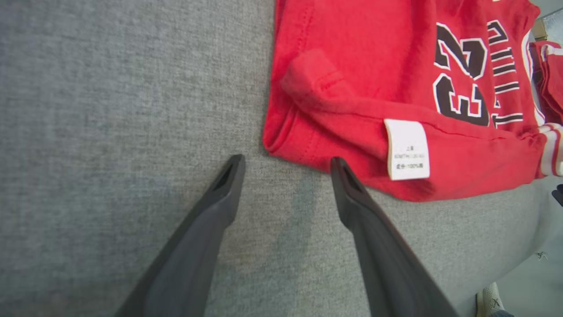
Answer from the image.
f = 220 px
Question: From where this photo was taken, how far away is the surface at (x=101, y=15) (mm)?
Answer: Around 74 mm

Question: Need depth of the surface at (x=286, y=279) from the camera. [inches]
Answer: Around 4.1 in

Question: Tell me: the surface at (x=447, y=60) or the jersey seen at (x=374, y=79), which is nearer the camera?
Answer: The jersey seen at (x=374, y=79)

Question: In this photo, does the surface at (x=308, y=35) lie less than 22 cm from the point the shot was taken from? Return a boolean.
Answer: True

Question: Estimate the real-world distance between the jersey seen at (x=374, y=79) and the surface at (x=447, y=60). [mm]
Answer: Around 83 mm

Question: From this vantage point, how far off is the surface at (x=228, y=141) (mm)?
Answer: Around 92 mm

